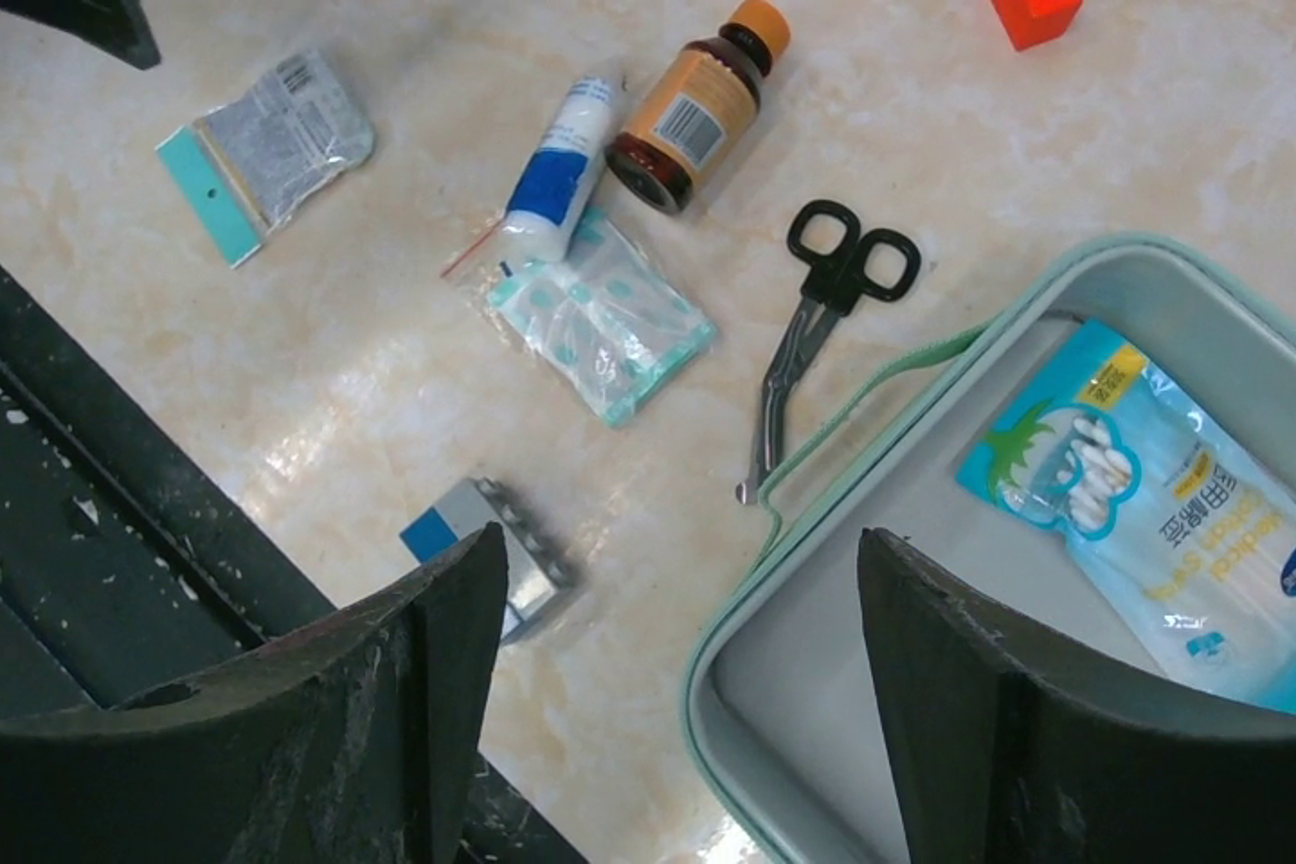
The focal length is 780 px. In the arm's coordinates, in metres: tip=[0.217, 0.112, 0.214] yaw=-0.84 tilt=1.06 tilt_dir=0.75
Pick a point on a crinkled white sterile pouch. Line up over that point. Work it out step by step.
Crinkled white sterile pouch: pixel (1250, 598)
Spot straight below the gripper: (707, 569)
Offset right in the picture ≈ 0.220 m
Offset up in the picture ≈ -0.012 m
Picture right, in the arm's axes = (cos(yaw), sin(yaw)) = (cos(-0.84), sin(-0.84)) = (0.667, -0.745)
Picture up, in the arm's axes = (-sin(yaw), cos(yaw)) = (0.745, 0.667)
Move = offset right × picture right + offset up × picture up = 0.220 × (0.667, -0.745) + (-0.012) × (0.745, 0.667) = (0.138, -0.172) m
Goal = tip + move = (0.217, 0.112) + (0.138, -0.172) = (0.355, -0.060) m
Length of the move = √(0.138² + (-0.172)²) = 0.221 m
Lined up to begin with (within 0.02 m)? 0.221 ≥ 0.02, so no
